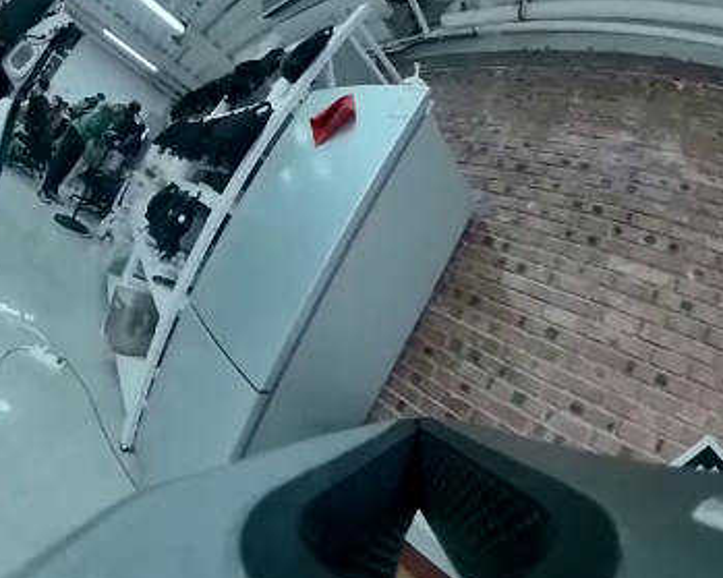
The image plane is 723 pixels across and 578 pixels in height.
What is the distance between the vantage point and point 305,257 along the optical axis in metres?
0.734

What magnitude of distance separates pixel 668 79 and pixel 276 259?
1702 mm

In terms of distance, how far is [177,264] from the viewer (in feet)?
4.096

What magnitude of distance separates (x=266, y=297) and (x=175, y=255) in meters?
0.751

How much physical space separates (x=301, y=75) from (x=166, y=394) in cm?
121.6

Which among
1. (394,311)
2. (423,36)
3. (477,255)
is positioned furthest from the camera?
(423,36)

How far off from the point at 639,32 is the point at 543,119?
1.973ft

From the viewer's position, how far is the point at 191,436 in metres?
0.809

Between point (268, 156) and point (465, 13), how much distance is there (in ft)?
4.422

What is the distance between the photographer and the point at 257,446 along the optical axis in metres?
0.763

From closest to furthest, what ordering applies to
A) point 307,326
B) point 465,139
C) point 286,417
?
point 307,326, point 286,417, point 465,139

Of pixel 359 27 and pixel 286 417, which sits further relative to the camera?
pixel 359 27

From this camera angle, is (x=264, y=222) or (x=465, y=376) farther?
(x=465, y=376)

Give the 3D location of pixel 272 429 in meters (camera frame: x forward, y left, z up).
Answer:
(0.782, 0.236, -0.366)

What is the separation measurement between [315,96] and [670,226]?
128.6 cm

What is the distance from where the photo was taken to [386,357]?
1060mm

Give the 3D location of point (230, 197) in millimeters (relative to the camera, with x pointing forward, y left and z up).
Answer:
(1023, 453, 305)

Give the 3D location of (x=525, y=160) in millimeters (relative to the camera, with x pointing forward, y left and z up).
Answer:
(1109, -665, 529)

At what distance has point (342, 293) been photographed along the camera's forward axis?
30.58 inches

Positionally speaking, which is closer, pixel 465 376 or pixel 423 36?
pixel 465 376

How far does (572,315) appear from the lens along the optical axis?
85.5cm

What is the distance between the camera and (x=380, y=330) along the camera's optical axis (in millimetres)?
969

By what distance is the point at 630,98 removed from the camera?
87.2cm
